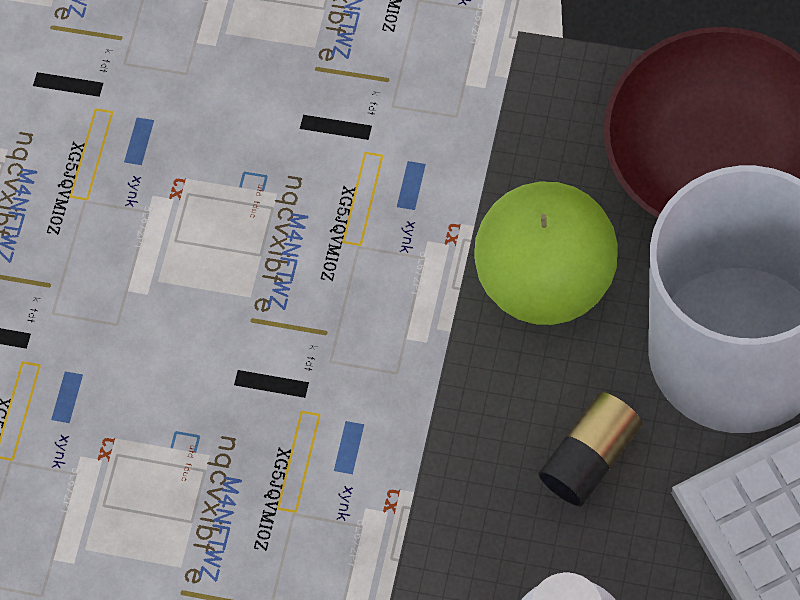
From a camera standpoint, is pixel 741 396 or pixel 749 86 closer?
pixel 741 396

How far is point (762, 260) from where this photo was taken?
131.6 cm

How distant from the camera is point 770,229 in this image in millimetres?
1280

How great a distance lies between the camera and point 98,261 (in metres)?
2.390

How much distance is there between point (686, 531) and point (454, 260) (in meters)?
1.095

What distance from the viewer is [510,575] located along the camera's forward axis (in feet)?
4.197

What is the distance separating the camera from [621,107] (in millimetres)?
1349

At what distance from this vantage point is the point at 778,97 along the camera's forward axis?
53.44 inches

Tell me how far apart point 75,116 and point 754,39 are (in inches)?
47.03

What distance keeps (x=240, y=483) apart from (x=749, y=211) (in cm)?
109.0

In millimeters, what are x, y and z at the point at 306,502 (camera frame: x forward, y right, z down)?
(2285, -79, 171)

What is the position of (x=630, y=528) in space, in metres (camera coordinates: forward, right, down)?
(1.284, 0.110, 0.109)

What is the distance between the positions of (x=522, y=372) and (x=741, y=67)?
0.194m

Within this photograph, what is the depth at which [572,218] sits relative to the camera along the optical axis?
1.282 m

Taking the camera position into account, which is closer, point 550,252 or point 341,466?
point 550,252

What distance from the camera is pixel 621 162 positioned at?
1.338 meters
